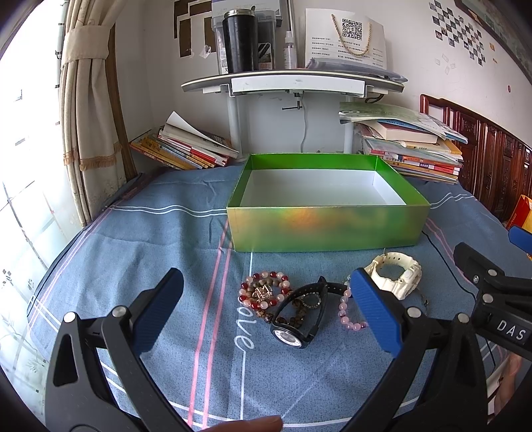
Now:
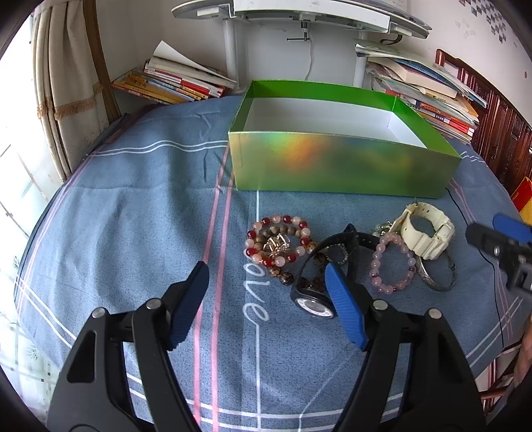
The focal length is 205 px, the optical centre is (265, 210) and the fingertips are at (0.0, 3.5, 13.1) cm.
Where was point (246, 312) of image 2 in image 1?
[236, 342]
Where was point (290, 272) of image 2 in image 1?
[271, 313]
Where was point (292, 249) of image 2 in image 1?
[274, 296]
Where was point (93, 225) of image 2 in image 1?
[113, 269]
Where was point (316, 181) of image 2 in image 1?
[298, 243]
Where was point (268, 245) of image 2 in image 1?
[256, 293]
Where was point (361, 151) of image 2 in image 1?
[339, 216]
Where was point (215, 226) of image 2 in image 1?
[216, 278]
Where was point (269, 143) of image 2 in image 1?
[261, 215]
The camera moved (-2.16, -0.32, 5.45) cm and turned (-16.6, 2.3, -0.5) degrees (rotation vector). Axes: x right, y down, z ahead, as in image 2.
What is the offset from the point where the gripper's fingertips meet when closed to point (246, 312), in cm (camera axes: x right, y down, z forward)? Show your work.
Same point in image 1: (236, 342)
Lens distortion: too large to triangulate
Depth ≈ 14.0 cm
Right of the camera ≈ -1.5 cm
Down from the camera ≈ 7.6 cm
Offset = (right, down, depth) - fingertips = (-1.5, 7.6, 14.0) - (0.0, 3.5, 13.1) = (-1.5, 4.1, 0.9) cm
Would the fingertips close on that exact spot? no
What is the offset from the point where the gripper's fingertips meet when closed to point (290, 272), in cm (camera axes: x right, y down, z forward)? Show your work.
Same point in image 1: (271, 313)
Lens distortion: small
Corrected for the turn = (271, 313) rotated by (16.6, -2.3, 0.5) degrees = (262, 246)
Disparity in x = 262 - 290 = -28 px
Pixels from centre = 262 - 265 = -3 px
Depth = (focal length * move right - pixels from centre * move ahead) / disparity = (205 * (-2.16) - (-3) * 5.45) / (-28) = (-442.8 - (-16.35)) / (-28) = -426.45 / (-28) = 15.2 cm
Right of the camera ≈ 1.9 cm
Down from the camera ≈ 4.8 cm
Offset = (right, down, depth) - fingertips = (1.9, 4.8, 15.2) - (0.0, 3.5, 13.1) = (1.9, 1.3, 2.1) cm
Would the fingertips close on that exact spot? no
